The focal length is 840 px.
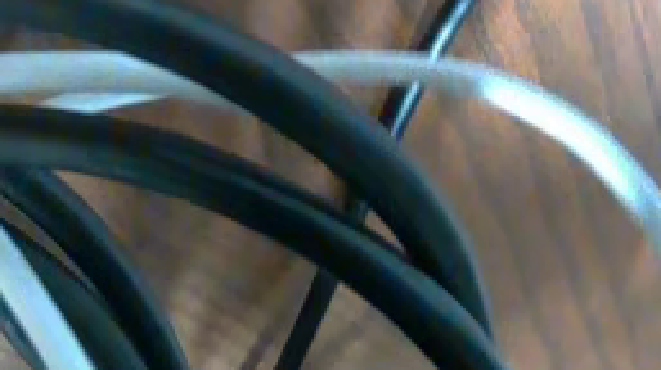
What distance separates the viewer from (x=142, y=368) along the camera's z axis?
0.08 metres

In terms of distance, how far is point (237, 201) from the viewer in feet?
0.23

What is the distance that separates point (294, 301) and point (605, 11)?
84 millimetres

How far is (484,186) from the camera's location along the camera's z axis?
0.599 feet

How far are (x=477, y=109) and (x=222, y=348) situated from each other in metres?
0.07

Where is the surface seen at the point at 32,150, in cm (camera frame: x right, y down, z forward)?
(-2.6, -0.3, 6.9)

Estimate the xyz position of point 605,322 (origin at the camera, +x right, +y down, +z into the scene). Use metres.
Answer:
(0.080, 0.041, 0.260)

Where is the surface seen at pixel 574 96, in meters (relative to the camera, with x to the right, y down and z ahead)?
(0.050, -0.018, 0.187)

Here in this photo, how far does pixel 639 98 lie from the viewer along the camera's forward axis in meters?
0.20

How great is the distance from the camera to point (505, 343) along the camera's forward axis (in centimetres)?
22.8

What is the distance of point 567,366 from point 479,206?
99 mm

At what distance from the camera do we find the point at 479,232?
19.1 cm

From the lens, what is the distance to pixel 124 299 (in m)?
0.09

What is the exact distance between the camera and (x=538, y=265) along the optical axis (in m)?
0.22

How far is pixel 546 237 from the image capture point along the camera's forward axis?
21.0cm
